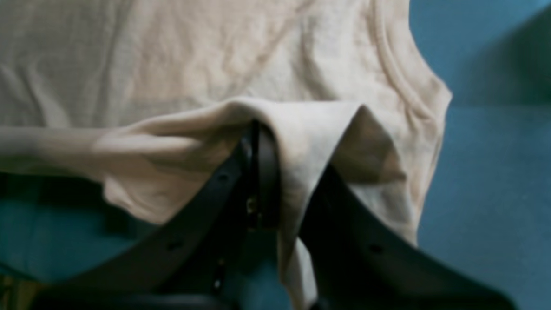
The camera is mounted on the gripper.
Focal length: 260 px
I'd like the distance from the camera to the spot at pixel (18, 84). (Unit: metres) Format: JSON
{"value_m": 0.293}

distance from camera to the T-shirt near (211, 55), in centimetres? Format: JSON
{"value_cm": 24.7}

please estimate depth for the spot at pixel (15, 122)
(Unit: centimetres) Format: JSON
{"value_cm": 27.9}

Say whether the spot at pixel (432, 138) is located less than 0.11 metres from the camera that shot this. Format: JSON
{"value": false}

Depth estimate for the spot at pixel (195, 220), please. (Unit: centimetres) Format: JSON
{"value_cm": 6.6}

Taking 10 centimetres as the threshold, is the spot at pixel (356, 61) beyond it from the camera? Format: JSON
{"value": true}

